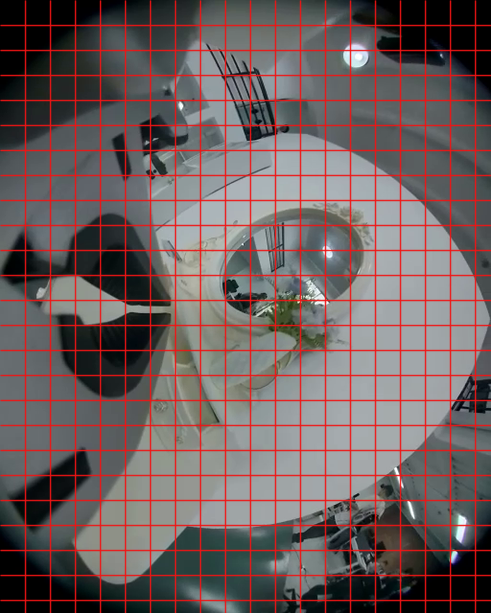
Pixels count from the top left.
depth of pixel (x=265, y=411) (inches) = 14
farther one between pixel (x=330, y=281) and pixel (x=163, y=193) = pixel (x=163, y=193)
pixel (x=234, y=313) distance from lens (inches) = 18
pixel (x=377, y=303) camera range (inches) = 14
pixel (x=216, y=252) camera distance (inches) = 23
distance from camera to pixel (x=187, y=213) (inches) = 40
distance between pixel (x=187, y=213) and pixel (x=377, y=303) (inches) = 52
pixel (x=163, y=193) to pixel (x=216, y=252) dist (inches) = 35
